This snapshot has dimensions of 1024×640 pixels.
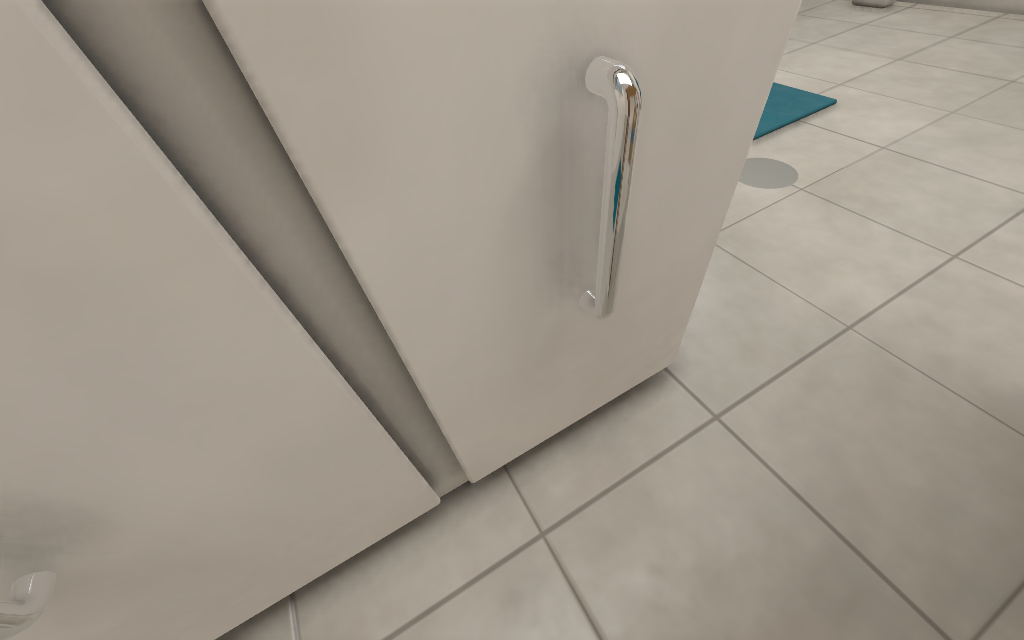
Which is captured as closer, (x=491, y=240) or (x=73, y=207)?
(x=73, y=207)

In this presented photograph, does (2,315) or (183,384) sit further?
(183,384)

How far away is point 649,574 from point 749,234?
69.1cm

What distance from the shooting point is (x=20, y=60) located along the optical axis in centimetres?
11.7

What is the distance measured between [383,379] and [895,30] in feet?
7.479

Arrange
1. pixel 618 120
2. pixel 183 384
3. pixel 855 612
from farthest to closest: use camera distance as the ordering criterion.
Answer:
pixel 855 612, pixel 183 384, pixel 618 120

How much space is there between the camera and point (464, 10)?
0.540 ft

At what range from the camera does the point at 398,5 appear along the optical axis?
15.3 centimetres

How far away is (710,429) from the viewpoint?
1.824 ft

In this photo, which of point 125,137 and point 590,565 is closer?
point 125,137

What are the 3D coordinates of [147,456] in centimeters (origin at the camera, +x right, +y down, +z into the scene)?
(-21.1, 7.9, 22.5)

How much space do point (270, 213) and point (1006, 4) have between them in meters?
2.629

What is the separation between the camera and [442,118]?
0.188 meters

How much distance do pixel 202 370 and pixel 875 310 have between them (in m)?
0.904

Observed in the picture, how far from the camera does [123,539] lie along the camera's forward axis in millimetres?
256

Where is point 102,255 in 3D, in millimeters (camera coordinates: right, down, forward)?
(-165, -26, 156)

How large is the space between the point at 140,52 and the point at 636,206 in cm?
28.2

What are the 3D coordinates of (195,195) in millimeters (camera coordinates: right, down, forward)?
(-132, -52, 162)

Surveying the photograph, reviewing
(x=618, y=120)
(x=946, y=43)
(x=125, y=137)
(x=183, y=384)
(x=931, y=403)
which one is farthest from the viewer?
(x=946, y=43)

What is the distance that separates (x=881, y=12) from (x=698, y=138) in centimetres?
228.4

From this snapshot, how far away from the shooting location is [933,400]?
0.548 m

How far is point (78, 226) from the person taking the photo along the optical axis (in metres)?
0.147

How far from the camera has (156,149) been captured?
14.6 centimetres
